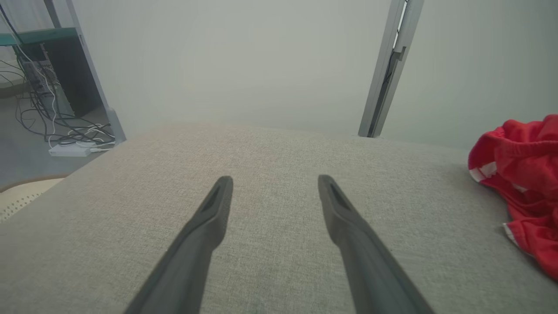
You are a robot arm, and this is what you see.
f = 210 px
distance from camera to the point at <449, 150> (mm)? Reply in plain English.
The point at <449, 150> is at a depth of 364 millimeters.

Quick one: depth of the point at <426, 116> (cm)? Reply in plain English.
Seen from the camera, the point at <426, 116> lies at a depth of 61.0 centimeters.

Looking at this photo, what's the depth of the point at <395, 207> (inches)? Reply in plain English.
The camera sees the point at <395, 207> at a depth of 9.1 inches.

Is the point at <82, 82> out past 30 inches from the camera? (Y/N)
Y.

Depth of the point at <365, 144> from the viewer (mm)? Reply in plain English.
In this image, the depth of the point at <365, 144> is roughly 375 millimeters.

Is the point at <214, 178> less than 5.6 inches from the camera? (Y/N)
N.

